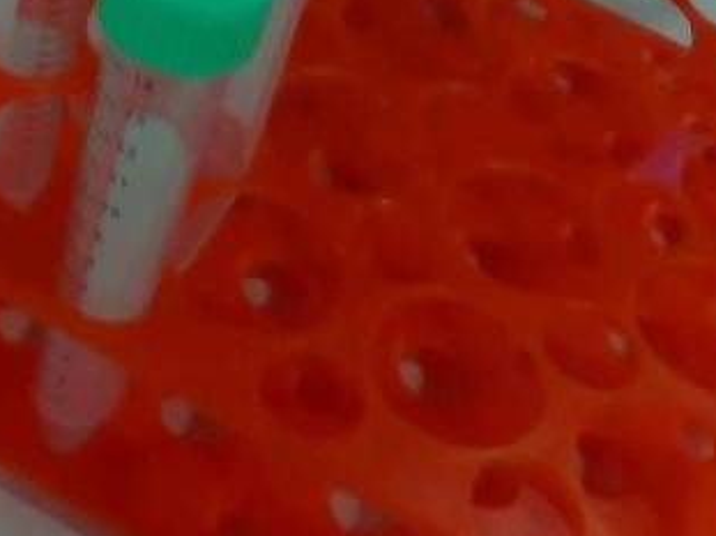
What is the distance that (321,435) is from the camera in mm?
193

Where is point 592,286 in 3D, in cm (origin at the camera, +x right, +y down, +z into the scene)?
(3.8, 0.3, 23.3)

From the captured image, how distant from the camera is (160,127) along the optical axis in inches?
6.49

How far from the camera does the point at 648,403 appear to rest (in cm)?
21.7

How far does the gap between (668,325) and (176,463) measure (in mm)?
89

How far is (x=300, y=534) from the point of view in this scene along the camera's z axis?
0.235 meters

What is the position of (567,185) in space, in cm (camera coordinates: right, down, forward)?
(3.6, -1.4, 24.6)

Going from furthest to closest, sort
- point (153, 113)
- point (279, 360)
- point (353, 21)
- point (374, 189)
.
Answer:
point (353, 21), point (374, 189), point (279, 360), point (153, 113)

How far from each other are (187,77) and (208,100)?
0.011 m

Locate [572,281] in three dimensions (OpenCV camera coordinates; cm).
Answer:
(3.5, 0.2, 23.8)

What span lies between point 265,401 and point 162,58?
0.063 meters

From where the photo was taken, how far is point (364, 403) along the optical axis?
197 mm

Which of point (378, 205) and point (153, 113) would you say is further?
point (378, 205)

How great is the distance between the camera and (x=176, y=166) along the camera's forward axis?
0.171 meters

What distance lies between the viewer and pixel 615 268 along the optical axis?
0.235 metres

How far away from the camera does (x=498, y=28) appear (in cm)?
27.7

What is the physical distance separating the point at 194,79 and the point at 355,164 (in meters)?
0.093

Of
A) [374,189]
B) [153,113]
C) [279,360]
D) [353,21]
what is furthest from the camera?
[353,21]

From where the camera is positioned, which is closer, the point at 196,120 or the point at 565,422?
the point at 196,120

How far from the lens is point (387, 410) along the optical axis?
0.197 meters

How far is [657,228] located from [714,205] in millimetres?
20

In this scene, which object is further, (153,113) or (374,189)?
(374,189)

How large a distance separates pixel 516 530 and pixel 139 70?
0.266ft
